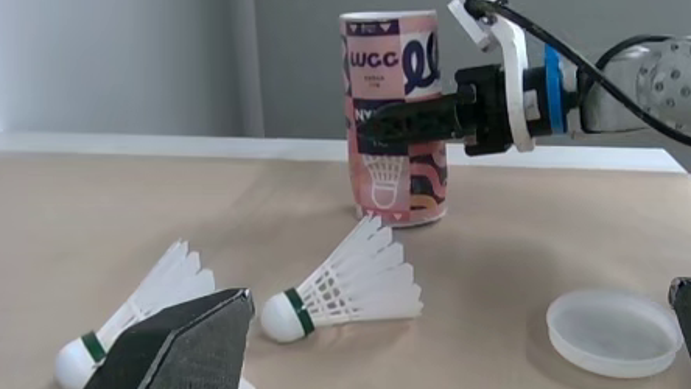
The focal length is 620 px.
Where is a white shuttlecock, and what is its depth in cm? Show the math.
Location: (179, 279)
Edges: (56, 370), (199, 263)
Span in pixels = sqrt((199 - 56)^2 + (370 - 263)^2) = 179 px
Real span ≈ 8.0 cm
Distance = focal length * real span / span in pixels = 620 * 8.0 / 179 = 27.7 cm
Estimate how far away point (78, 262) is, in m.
0.393
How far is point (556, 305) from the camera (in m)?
0.335
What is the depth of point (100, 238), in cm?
42.7
